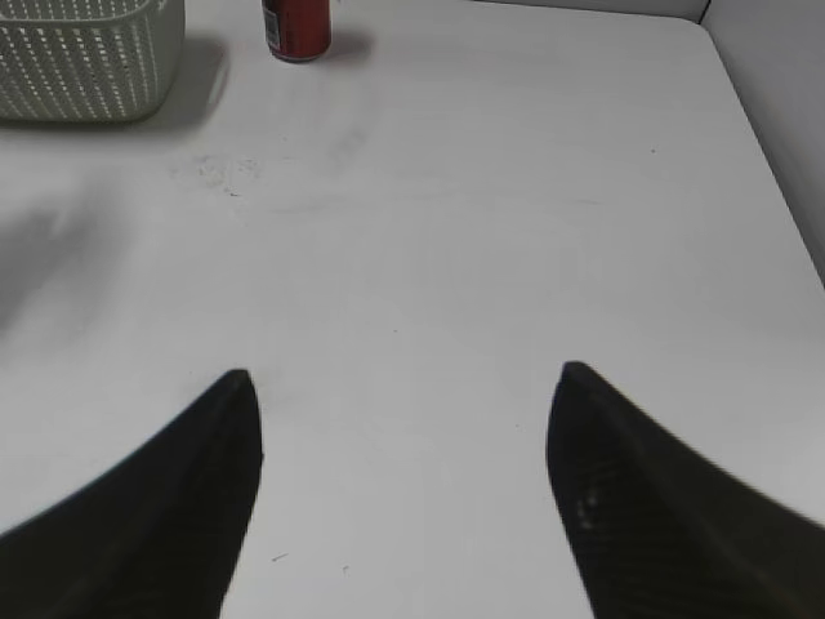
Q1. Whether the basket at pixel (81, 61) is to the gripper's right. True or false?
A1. false

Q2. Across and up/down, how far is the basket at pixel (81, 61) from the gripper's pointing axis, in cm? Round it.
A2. 17 cm left, 4 cm up

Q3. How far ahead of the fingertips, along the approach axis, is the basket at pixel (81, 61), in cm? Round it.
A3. 27 cm

